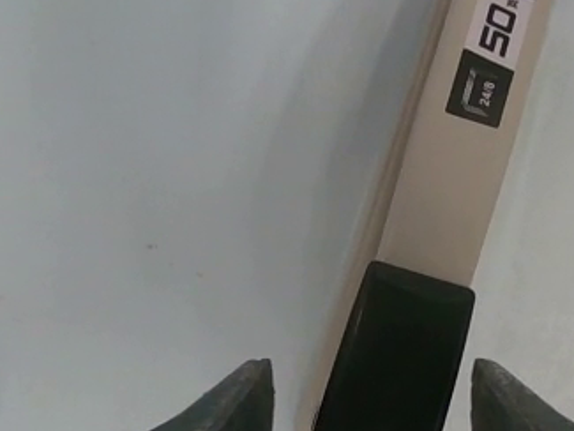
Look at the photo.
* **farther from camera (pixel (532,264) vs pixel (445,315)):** Pixel (532,264).
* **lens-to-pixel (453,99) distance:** 16.1 cm.
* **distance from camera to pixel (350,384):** 14.4 cm.
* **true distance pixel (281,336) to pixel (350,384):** 6.2 cm.
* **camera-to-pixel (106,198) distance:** 21.2 cm.
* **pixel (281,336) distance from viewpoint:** 20.4 cm.
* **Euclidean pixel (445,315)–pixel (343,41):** 9.4 cm.
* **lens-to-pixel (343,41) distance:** 20.4 cm.
